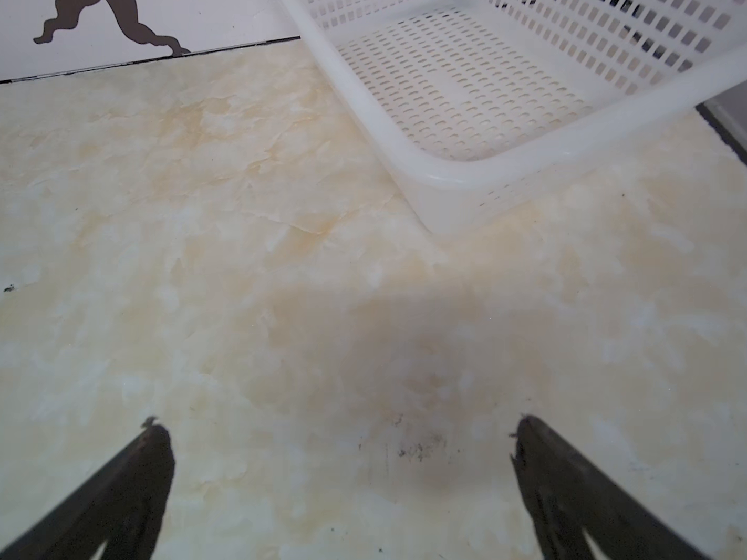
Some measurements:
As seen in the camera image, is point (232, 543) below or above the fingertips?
Below.

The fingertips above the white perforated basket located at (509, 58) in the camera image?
No.

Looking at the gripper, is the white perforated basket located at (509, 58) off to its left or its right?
Right.

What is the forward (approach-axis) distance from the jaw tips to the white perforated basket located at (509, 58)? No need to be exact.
34 centimeters.

